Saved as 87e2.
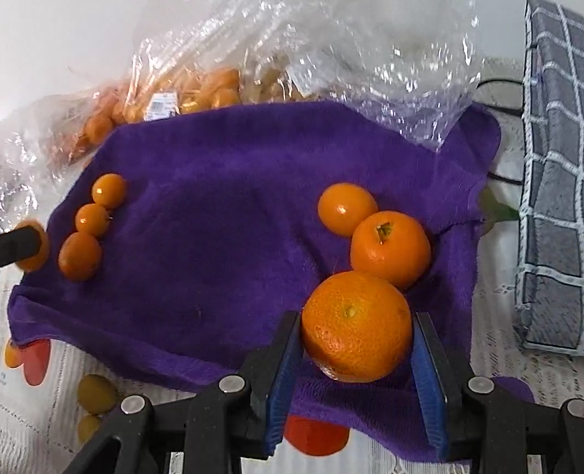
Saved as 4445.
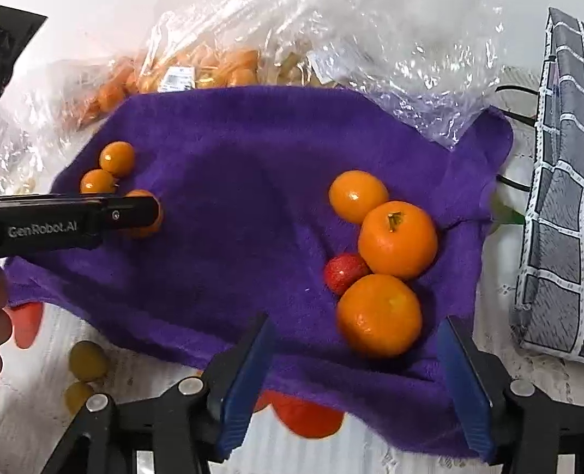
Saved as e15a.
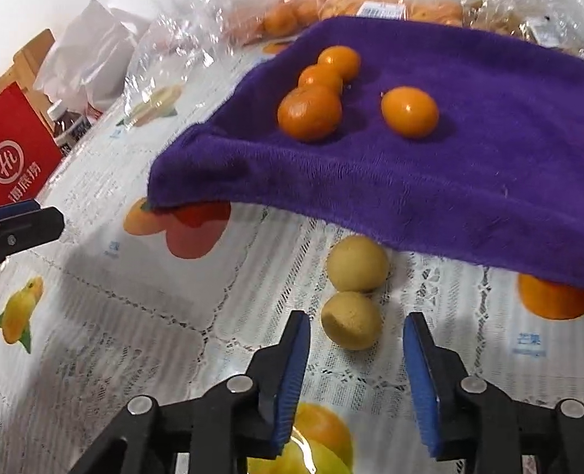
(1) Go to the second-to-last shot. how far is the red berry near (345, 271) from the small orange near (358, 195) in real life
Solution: 4.7 centimeters
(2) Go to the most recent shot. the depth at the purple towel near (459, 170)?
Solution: 17.3 centimeters
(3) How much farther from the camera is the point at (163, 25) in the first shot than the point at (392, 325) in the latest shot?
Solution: 18.5 centimeters
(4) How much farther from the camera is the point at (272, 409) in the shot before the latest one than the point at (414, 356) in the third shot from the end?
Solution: 5.6 centimeters
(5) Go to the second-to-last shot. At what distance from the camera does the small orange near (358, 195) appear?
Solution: 18.7 centimeters
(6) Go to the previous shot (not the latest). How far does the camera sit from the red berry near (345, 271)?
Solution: 16.8 centimeters
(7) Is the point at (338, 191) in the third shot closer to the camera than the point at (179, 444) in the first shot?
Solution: Nope
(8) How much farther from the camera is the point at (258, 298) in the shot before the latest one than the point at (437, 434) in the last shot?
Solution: 12.7 centimeters
